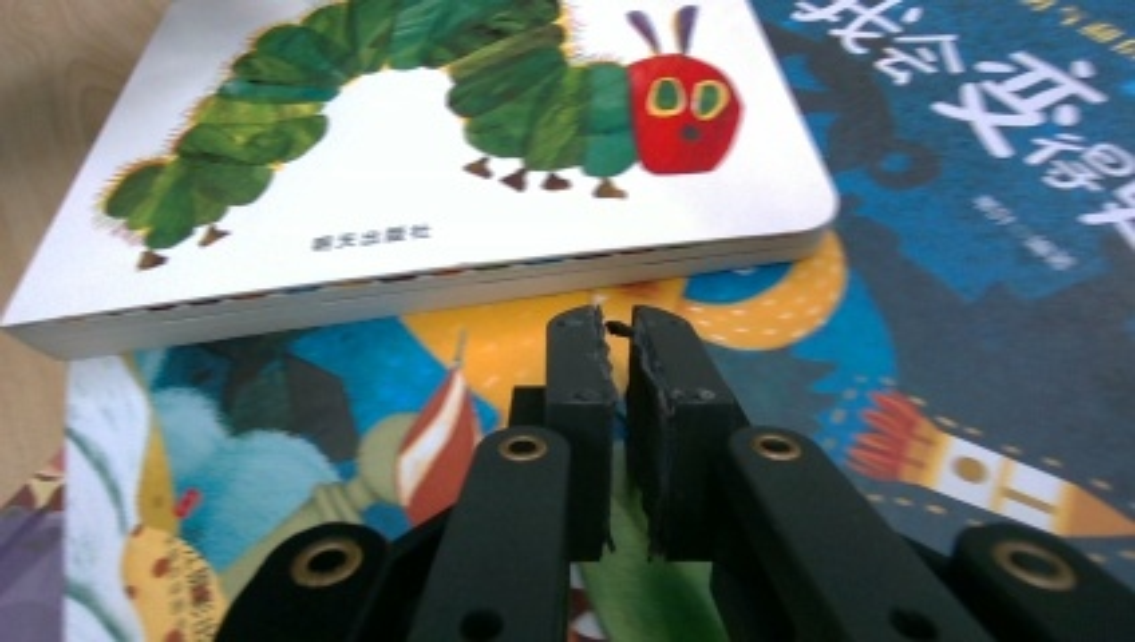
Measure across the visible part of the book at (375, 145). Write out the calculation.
Real size ~ 17.8 cm
Opposite edges: (74, 187), (785, 89)
Size in pixels = sqrt((785 - 74)**2 + (187 - 89)**2) = 718 px
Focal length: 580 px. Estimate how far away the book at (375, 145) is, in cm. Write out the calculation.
Distance from the camera = focal length * real size / size in pixels = 580 * 17.8 / 718 = 14.4 cm
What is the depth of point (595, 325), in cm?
8.9
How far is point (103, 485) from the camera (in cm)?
11.9
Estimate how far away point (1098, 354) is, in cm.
10.7
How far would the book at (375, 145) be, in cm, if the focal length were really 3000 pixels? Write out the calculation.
Distance from the camera = focal length * real size / size in pixels = 3000 * 17.8 / 718 = 74.4 cm
